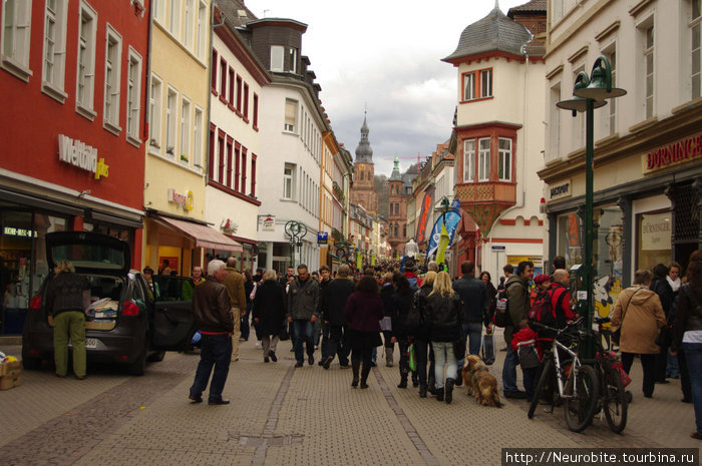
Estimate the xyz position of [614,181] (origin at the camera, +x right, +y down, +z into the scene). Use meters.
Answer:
(5.98, -1.16, 18.08)

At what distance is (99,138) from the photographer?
18.6 m

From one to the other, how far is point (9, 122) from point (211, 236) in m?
11.8

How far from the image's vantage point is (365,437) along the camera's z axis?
8031 millimetres

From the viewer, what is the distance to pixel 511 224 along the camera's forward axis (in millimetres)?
37250

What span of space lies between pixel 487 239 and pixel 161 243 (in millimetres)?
17346

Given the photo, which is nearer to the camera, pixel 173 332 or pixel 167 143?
pixel 173 332

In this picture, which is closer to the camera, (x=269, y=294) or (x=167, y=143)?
(x=269, y=294)

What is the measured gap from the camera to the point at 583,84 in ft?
33.7

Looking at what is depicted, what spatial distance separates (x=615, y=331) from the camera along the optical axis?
40.6 ft

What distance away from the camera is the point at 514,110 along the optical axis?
3659cm

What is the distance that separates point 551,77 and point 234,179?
15.6 meters

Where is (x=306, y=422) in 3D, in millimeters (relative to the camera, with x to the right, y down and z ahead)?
(-492, 2091, 8781)

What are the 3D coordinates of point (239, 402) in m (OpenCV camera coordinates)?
(-1.41, 2.14, 10.03)

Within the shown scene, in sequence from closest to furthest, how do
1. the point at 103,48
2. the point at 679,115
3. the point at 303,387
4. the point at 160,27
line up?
the point at 303,387 → the point at 679,115 → the point at 103,48 → the point at 160,27

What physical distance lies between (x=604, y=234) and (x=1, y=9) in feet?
44.6

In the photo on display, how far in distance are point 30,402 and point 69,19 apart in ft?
32.2

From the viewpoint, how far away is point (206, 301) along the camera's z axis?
9.59 metres

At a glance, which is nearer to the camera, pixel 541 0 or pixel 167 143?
pixel 167 143

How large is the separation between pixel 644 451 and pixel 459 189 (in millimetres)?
29545

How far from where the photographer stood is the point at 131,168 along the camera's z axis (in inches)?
825

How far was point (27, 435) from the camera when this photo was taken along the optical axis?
7398 millimetres

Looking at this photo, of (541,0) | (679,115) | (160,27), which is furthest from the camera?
(541,0)
